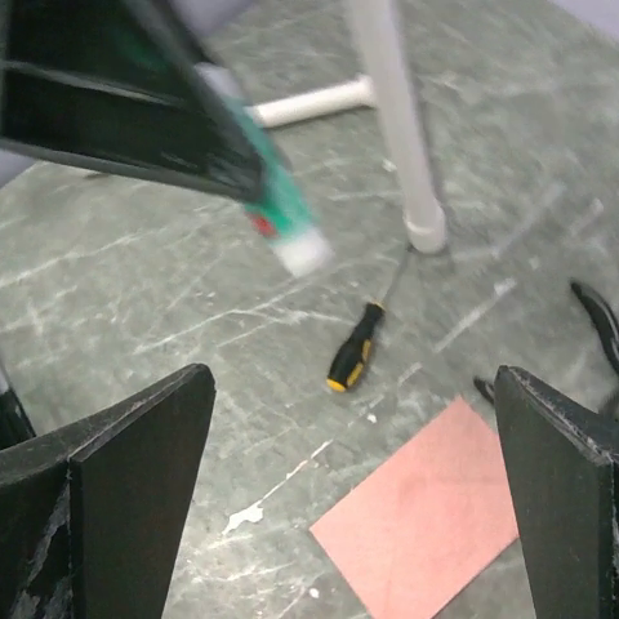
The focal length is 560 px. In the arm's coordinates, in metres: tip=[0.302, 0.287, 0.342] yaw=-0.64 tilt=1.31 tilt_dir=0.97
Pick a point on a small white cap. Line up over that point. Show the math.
Small white cap: at (303, 252)
Spot straight below the gripper: (442, 503)
Offset right in the image ≈ -0.025 m
Offset up in the image ≈ 0.057 m
Image right, in the arm's axes = (cos(yaw), sin(yaw)) = (cos(-0.64), sin(-0.64)) = (0.802, -0.597)
Image up, in the arm's axes = (-sin(yaw), cos(yaw)) = (0.597, 0.802)
Move = offset right × image right + offset up × image up = -0.025 × (0.802, -0.597) + 0.057 × (0.597, 0.802) = (0.014, 0.061) m
New position = tip + move = (0.302, 0.287) + (0.014, 0.061) = (0.316, 0.348) m
Distance to move = √(0.014² + 0.061²) = 0.063 m
Lined up already (within 0.02 m)? 0.063 ≥ 0.02, so no
